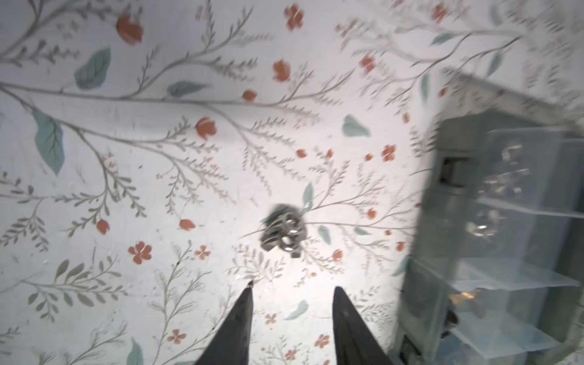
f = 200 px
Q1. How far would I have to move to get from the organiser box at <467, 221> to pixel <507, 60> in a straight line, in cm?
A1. 18.7

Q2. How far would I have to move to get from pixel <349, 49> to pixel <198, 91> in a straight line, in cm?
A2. 13.1

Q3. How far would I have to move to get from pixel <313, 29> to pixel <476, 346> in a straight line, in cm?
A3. 33.2

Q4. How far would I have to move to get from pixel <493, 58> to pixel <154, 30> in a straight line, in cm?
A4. 32.7

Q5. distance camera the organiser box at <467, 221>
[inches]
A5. 7.1

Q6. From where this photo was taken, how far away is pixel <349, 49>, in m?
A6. 0.180

